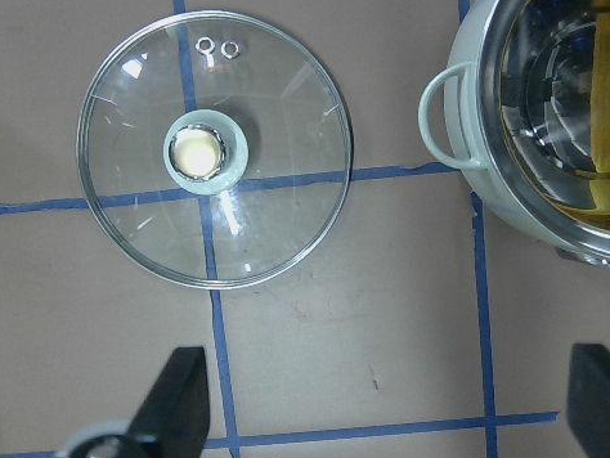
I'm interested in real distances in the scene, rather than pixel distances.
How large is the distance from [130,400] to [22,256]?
0.163 m

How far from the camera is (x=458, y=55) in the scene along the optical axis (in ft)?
1.390

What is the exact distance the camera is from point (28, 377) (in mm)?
574

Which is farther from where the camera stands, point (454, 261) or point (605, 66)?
point (454, 261)

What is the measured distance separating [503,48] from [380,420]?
0.347m

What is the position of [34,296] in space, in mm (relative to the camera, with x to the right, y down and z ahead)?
(-244, 61, 561)

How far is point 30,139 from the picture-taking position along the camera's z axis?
1.773 ft

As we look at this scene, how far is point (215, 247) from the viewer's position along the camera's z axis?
1.779 feet

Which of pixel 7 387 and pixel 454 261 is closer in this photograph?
pixel 454 261

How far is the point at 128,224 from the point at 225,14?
201mm

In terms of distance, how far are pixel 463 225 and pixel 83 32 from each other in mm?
368

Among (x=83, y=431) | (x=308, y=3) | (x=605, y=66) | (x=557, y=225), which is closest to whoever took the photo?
(x=557, y=225)

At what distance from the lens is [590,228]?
0.384m

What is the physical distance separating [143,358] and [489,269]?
0.323m

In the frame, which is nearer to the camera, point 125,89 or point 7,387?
point 125,89

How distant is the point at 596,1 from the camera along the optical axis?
43.6 centimetres

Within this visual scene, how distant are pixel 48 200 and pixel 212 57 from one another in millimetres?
194

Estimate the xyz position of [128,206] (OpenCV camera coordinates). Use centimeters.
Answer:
(-15.6, -2.0, 54.2)

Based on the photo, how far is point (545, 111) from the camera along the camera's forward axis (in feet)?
1.509

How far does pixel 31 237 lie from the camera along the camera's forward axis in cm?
55.3

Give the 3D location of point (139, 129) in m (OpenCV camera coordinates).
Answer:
(-0.143, -0.087, 0.532)

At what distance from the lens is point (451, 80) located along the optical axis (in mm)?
424

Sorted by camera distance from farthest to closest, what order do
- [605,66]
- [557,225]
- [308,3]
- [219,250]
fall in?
[219,250] > [308,3] > [605,66] > [557,225]
